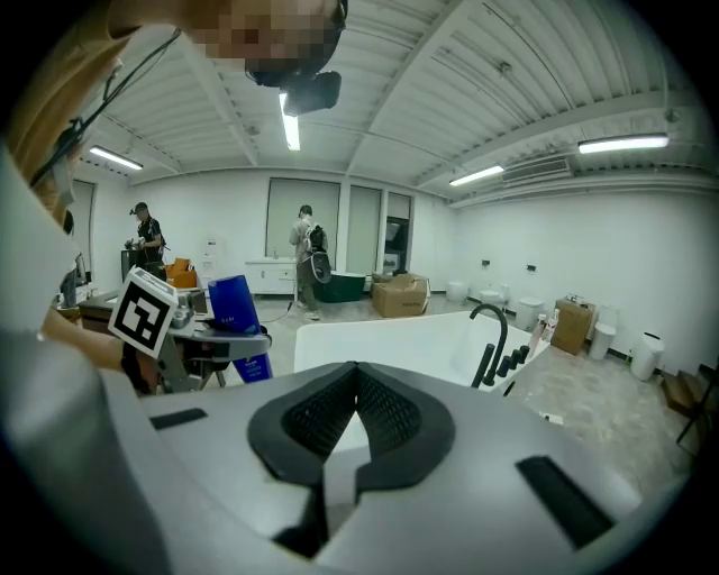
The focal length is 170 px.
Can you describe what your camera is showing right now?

My gripper is in front of a white tub-like basin with a black curved faucet, in a bright white room with several people, cardboard boxes and toilets along the wall.

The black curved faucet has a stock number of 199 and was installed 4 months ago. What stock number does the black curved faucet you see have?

199

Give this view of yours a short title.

Gripper view of a bathroom-fixture workspace

Which sits further from the lens, the point located at (x=234, y=302) or the point located at (x=416, y=338)?

the point located at (x=416, y=338)

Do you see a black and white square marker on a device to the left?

Yes, there is a black and white square marker on the left.

depth of the point at (x=434, y=188)
Give it in cm.

~368 centimetres

